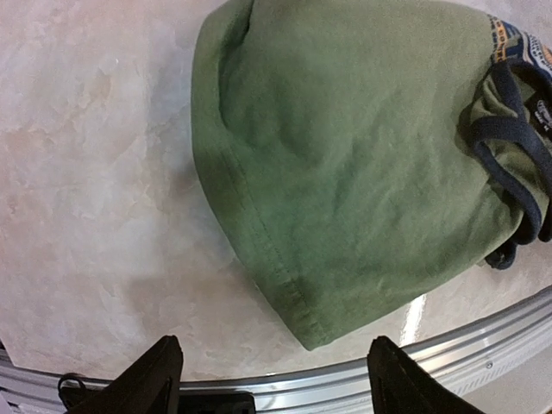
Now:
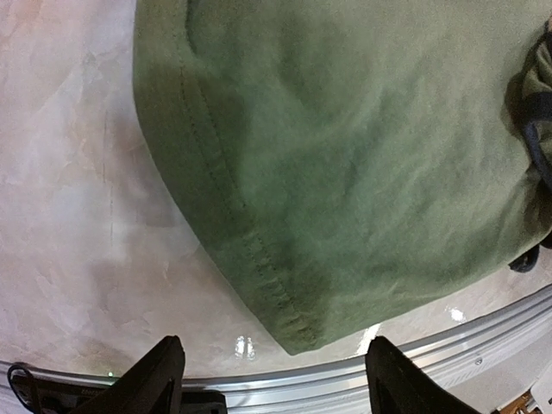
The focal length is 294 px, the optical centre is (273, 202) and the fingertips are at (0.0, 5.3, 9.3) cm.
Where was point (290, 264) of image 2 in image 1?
[299, 268]
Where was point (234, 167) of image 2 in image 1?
[255, 199]
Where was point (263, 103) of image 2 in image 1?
[271, 156]
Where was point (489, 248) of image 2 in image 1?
[460, 248]
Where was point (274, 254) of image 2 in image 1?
[287, 260]
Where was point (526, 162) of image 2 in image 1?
[485, 175]
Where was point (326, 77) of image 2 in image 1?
[309, 137]
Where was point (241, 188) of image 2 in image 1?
[261, 213]
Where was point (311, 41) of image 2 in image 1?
[297, 116]
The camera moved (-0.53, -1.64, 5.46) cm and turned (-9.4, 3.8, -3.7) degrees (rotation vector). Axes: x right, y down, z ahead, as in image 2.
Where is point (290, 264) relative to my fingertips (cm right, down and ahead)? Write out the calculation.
In image 1: (299, 268)
Lens distortion: small
Corrected for the turn = (299, 268) rotated by (9.4, -3.8, 3.7) degrees = (276, 219)
Shift in y = 219 − 264 = -45 px
Pixels from centre = 219 − 202 = 17 px
Depth = (focal length × move down − pixels from centre × move ahead) ÷ shift = (294 × (-1.64) − 17 × 5.46) ÷ (-45) = (-482.16 − 92.82) ÷ (-45) = -574.98 ÷ (-45) = 12.8 cm
Right of the camera = (x − centre x) × depth ÷ focal length = (290 − 273) × 12.8 ÷ 294 = 0.7 cm
Down from the camera = (y − centre y) × depth ÷ focal length = (264 − 202) × 12.8 ÷ 294 = 2.7 cm
From the fingertips = (right, down, depth) − fingertips = (0.7, 2.7, 12.8) − (0.0, 5.3, 9.3) = (0.7, -2.6, 3.5) cm
Would closing now pinch that exact spot? no
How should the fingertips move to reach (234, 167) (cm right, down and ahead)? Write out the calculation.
In image 1: (255, 199)
Lens distortion: small
Corrected for the turn = (255, 199) rotated by (9.4, -3.8, 3.7) degrees = (237, 148)
Shift in y = 148 − 167 = -19 px
Pixels from centre = 148 − 202 = -54 px
Depth = (focal length × move down − pixels from centre × move ahead) ÷ shift = (294 × (-1.64) − (-54) × 5.46) ÷ (-19) = (-482.16 − (-294.84)) ÷ (-19) = -187.32 ÷ (-19) = 9.9 cm
Right of the camera = (x − centre x) × depth ÷ focal length = (234 − 273) × 9.9 ÷ 294 = -1.3 cm
Down from the camera = (y − centre y) × depth ÷ focal length = (167 − 202) × 9.9 ÷ 294 = -1.2 cm
From the fingertips = (right, down, depth) − fingertips = (-1.3, -1.2, 9.9) − (0.0, 5.3, 9.3) = (-1.3, -6.5, 0.6) cm
Would closing now pinch that exact spot? no
